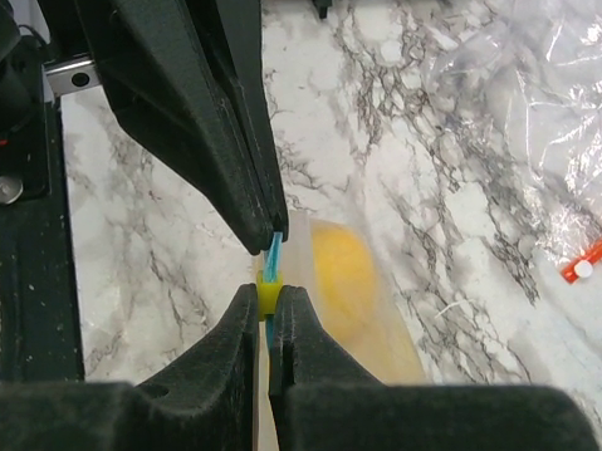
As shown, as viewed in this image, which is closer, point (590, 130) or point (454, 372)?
point (454, 372)

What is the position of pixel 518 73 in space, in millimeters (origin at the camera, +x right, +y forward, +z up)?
(234, 535, 164)

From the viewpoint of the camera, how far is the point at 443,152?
487 mm

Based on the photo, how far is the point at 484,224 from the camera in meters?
0.46

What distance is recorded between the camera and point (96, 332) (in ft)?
1.31

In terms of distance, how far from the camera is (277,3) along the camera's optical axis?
563 millimetres

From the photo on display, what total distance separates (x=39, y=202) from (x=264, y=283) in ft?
1.26

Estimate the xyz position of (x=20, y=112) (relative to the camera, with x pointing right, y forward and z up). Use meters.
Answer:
(-0.262, 0.457, 0.106)

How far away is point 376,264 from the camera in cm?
43.4

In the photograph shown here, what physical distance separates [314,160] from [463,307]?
0.625ft

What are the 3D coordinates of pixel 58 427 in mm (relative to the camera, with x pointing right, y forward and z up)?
(-16, 31, -13)

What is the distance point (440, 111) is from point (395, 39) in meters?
0.10

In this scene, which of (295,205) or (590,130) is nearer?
(295,205)

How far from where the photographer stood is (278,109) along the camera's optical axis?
1.645 feet

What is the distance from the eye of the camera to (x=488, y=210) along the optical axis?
0.46 meters

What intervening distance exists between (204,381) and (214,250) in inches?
14.28

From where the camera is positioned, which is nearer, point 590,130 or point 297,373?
point 297,373

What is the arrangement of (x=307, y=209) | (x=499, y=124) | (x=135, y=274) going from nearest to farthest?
(x=135, y=274), (x=307, y=209), (x=499, y=124)

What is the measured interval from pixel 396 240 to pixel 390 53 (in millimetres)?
221

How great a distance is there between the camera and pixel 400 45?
545mm

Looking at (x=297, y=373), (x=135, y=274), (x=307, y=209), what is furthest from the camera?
(x=307, y=209)

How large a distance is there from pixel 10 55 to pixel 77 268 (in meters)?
0.25

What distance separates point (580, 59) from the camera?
547 millimetres
